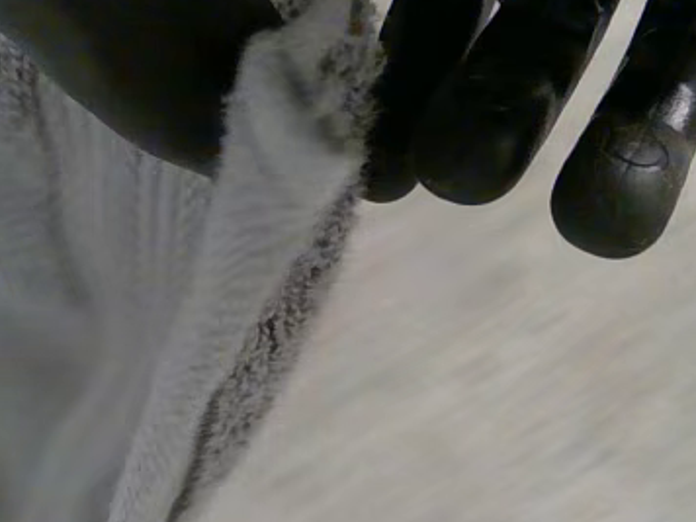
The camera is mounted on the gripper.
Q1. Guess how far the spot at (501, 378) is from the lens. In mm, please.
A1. 524

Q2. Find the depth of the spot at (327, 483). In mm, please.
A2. 527

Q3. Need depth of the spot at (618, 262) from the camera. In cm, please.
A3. 52.9

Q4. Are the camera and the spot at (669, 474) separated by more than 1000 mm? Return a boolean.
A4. False

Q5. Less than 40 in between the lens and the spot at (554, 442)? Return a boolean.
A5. True

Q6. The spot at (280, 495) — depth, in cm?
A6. 53.1

